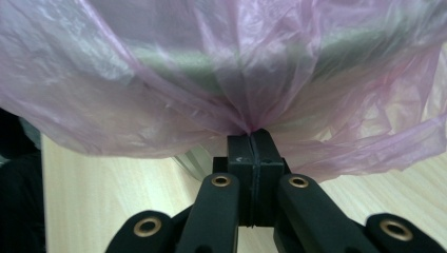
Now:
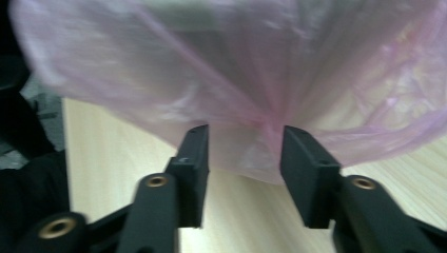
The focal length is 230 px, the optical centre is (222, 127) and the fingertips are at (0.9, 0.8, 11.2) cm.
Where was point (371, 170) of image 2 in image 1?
[355, 188]
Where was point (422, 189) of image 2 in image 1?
[404, 211]
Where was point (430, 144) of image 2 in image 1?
[415, 166]
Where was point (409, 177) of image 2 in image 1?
[393, 199]
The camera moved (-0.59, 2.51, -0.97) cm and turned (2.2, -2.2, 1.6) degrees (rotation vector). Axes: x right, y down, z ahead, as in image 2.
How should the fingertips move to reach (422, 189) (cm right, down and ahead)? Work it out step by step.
Match in image 1: (404, 211)
Lens distortion: small
With the camera's turn undone = (404, 211) rotated by (-2.2, 2.2, -1.6) degrees = (424, 219)
Disparity in y = 219 - 189 = 30 px
Pixels from centre = 219 - 127 = 92 px
Depth = (focal length × move down - pixels from centre × move ahead) / disparity = (230 × 2.51 - 92 × (-0.97)) / 30 = (577.3 - (-89.24)) / 30 = 666.54 / 30 = 22.2 cm
Right of the camera ≈ 19.5 cm
Down from the camera ≈ 6.0 cm
From the fingertips = (right, down, depth) - fingertips = (19.5, 6.0, 22.2) - (0.9, 0.8, 11.2) = (18.6, 5.2, 11.0) cm
Would the fingertips close on that exact spot? no
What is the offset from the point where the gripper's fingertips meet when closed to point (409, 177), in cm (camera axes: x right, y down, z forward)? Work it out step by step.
Match in image 1: (393, 199)
Lens distortion: small
With the camera's turn undone = (393, 199) rotated by (-2.2, 2.2, -1.6) degrees = (412, 206)
Disparity in y = 206 - 177 = 29 px
Pixels from centre = 206 - 127 = 79 px
Depth = (focal length × move down - pixels from centre × move ahead) / disparity = (230 × 2.51 - 79 × (-0.97)) / 29 = (577.3 - (-76.63)) / 29 = 653.93 / 29 = 22.5 cm
Right of the camera ≈ 18.5 cm
Down from the camera ≈ 5.0 cm
From the fingertips = (right, down, depth) - fingertips = (18.5, 5.0, 22.5) - (0.9, 0.8, 11.2) = (17.6, 4.2, 11.3) cm
Would the fingertips close on that exact spot? no
